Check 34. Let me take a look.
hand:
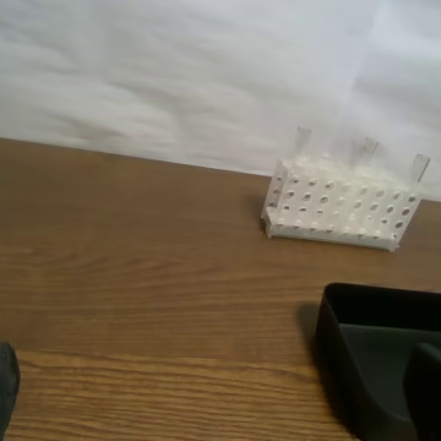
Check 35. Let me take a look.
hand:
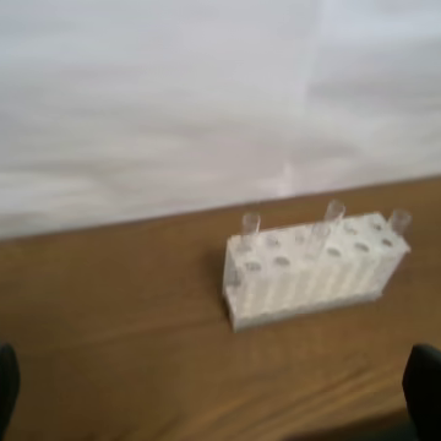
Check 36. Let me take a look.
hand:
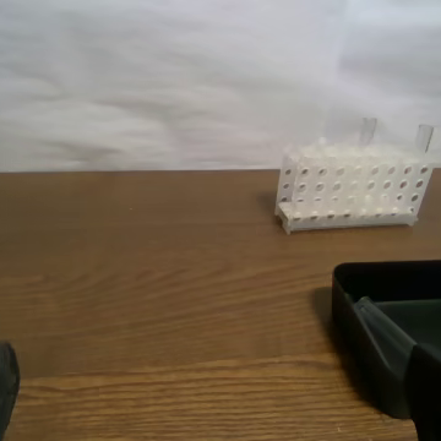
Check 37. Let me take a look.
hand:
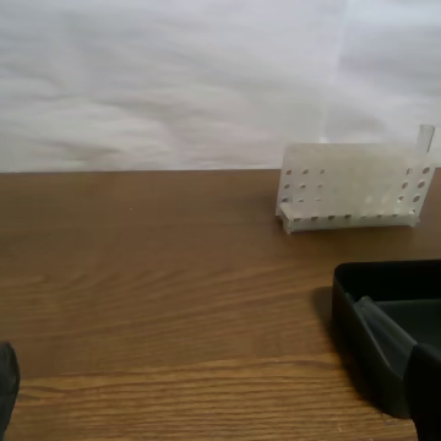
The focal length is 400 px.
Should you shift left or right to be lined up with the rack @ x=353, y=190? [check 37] Relative to the end effector, the rack @ x=353, y=190 falls on the right.
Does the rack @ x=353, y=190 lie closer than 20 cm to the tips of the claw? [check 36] No.
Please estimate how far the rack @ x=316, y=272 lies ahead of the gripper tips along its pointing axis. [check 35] The forward offset of the rack @ x=316, y=272 from the gripper's fingertips along the gripper's pointing direction is 25.8 cm.
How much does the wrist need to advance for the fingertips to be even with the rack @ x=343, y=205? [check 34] For the fingertips to be even with the rack @ x=343, y=205, the arm must advance 37.1 cm.
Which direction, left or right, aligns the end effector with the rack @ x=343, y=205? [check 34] To grasp the rack @ x=343, y=205, the jaws have to slide right.
